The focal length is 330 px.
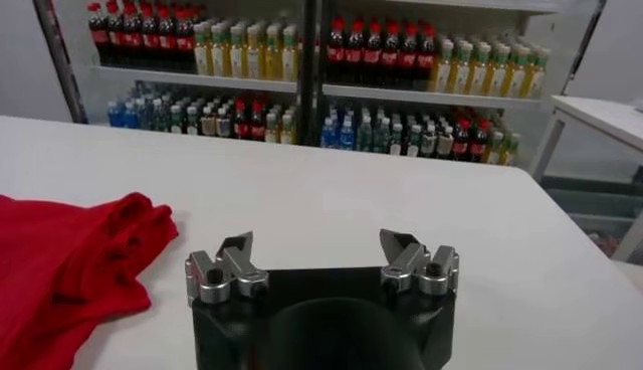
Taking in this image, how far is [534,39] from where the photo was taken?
143.7 centimetres

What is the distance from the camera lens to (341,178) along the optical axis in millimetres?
556

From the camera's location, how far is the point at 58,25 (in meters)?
1.273

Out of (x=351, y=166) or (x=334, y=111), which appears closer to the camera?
(x=351, y=166)

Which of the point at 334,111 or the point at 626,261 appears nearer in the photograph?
the point at 626,261

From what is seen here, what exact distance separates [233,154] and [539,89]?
1.291 meters

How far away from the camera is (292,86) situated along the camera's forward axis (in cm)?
136.5

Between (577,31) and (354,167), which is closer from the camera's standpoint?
(354,167)

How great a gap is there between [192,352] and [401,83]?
4.265ft

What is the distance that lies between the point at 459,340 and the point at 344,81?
1214 millimetres

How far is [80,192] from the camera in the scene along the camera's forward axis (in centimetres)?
47.7

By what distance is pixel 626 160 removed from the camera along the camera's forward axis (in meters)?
2.096

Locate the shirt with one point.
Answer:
(60, 272)

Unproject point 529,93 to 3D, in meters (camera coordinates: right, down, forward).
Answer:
(0.824, -0.385, 1.329)

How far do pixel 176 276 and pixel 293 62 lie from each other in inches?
45.79

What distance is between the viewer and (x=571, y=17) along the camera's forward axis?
119.4 centimetres

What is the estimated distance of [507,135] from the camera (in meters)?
1.428

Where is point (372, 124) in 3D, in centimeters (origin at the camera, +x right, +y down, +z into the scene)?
(21.2, -29.2, 150.6)
